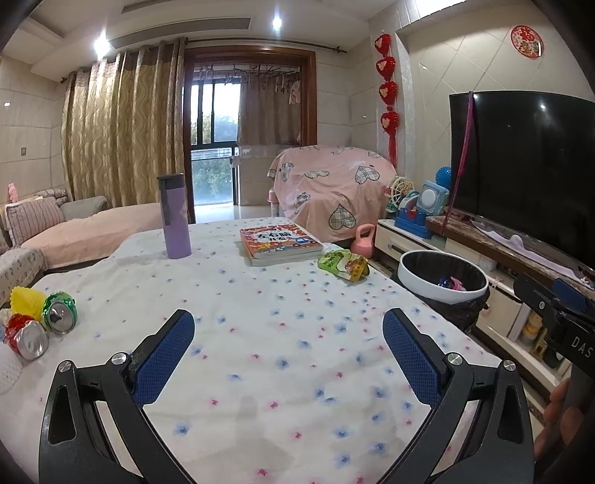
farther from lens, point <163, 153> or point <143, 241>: point <163, 153>
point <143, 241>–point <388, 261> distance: 1.48 m
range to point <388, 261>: 1.51 m
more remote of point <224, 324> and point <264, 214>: point <264, 214>
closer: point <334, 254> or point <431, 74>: point <334, 254>
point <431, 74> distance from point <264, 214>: 2.66 m
